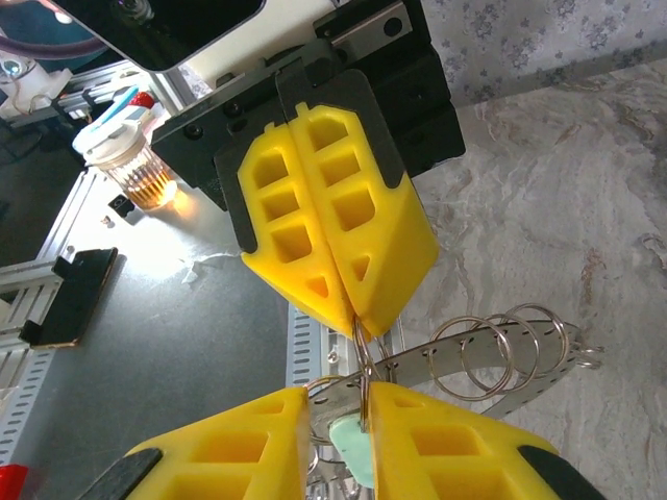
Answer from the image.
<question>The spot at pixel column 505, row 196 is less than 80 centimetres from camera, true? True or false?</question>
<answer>true</answer>
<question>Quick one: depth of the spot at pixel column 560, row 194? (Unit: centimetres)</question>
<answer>49</answer>
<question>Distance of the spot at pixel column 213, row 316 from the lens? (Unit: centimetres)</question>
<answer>52</answer>
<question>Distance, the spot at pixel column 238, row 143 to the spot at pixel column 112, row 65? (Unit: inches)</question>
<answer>48</answer>
